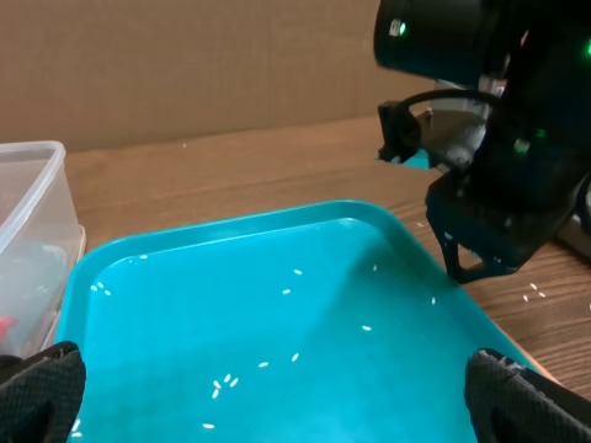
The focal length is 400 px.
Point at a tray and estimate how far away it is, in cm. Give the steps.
Pixel: (298, 299)
Edge pixels: (60, 321), (489, 321)
Apparent span = 489 − 60 = 429 px
Physical span ≈ 31.3 cm
Distance = focal length × physical span ÷ apparent span = 400 × 31.3 ÷ 429 = 29.2 cm
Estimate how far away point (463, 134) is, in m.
0.266
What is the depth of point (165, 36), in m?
0.513
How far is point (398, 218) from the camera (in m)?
0.415
